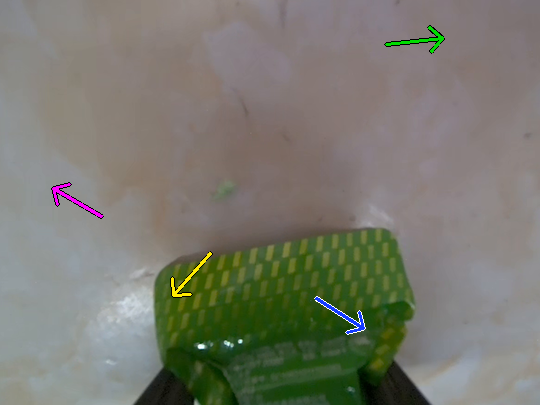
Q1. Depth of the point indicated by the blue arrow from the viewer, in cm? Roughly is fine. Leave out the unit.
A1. 7

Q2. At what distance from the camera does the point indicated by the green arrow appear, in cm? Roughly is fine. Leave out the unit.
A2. 8

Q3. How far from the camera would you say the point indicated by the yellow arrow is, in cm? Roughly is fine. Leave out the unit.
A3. 8

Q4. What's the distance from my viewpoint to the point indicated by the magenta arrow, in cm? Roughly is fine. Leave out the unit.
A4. 8

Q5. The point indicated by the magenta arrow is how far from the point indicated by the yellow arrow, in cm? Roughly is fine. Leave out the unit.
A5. 4

